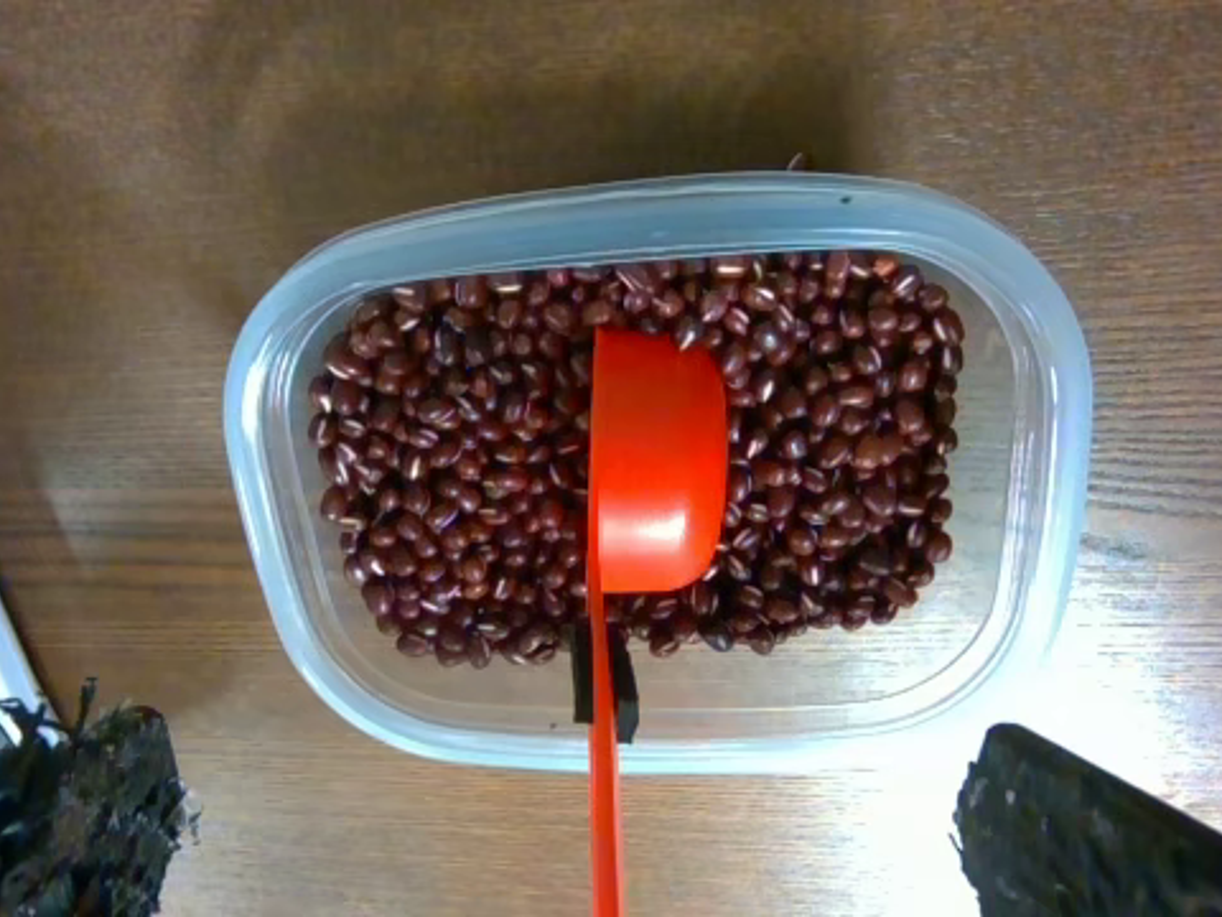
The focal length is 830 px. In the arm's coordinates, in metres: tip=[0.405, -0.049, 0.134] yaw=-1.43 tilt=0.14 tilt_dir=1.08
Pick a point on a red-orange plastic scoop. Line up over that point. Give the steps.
Red-orange plastic scoop: at (658, 436)
Going straight down, the gripper lands at: (624, 503)
Offset right in the picture ≈ 0.007 m
Offset up in the picture ≈ 0.013 m
Picture right, in the arm's axes = (cos(yaw), sin(yaw)) = (cos(-1.43), sin(-1.43)) = (0.140, -0.990)
Picture up, in the arm's axes = (-sin(yaw), cos(yaw)) = (0.990, 0.140)
Move = offset right * picture right + offset up * picture up = 0.007 * (0.140, -0.990) + 0.013 * (0.990, 0.140) = (0.014, -0.005) m
New position = tip + move = (0.405, -0.049) + (0.014, -0.005) = (0.419, -0.054) m
Distance to move = sqrt(0.014^2 + (-0.005)^2) = 0.015 m
Lined up to begin with (within 0.02 m)? 0.015 < 0.02, so yes
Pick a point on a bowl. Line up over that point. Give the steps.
Bowl: at (986, 632)
Going straight down, the gripper lands at: (624, 503)
Offset right in the picture ≈ 0.073 m
Offset up in the picture ≈ -0.024 m
Picture right, in the arm's axes = (cos(yaw), sin(yaw)) = (cos(-1.43), sin(-1.43)) = (0.140, -0.990)
Picture up, in the arm's axes = (-sin(yaw), cos(yaw)) = (0.990, 0.140)
Move = offset right * picture right + offset up * picture up = 0.073 * (0.140, -0.990) + (-0.024) * (0.990, 0.140) = (-0.014, -0.076) m
New position = tip + move = (0.405, -0.049) + (-0.014, -0.076) = (0.391, -0.125) m
Distance to move = sqrt((-0.014)^2 + (-0.076)^2) = 0.077 m
Lined up to begin with (within 0.02 m)? 0.077 >= 0.02, so no
